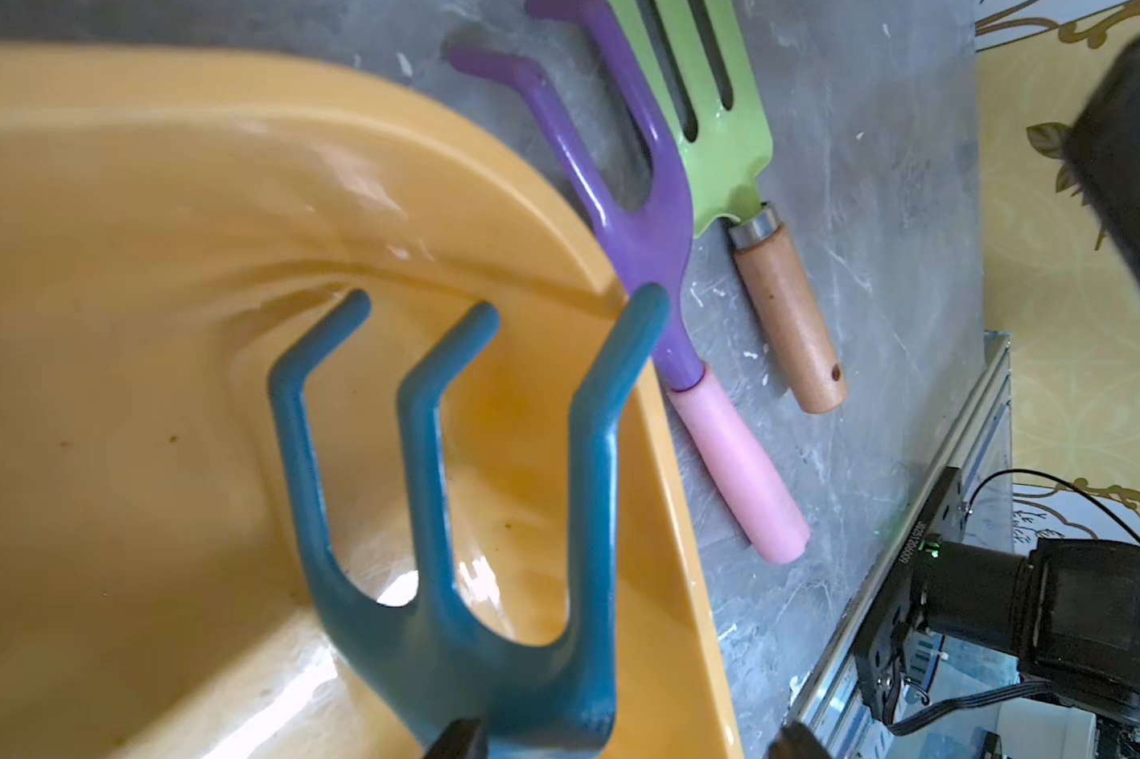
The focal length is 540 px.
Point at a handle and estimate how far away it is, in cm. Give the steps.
Pixel: (751, 486)
Opposite edges: (716, 484), (765, 453)
Apparent size = √((765 − 716)² + (484 − 453)²) = 58 px
Actual size ≈ 2.2 cm
Distance = focal length × actual size / apparent size = 540 × 2.2 / 58 = 20.5 cm
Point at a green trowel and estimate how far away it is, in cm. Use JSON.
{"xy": [724, 137], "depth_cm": 20.6}
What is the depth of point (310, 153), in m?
0.064
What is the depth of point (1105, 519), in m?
0.594
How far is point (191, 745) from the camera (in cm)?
10.7
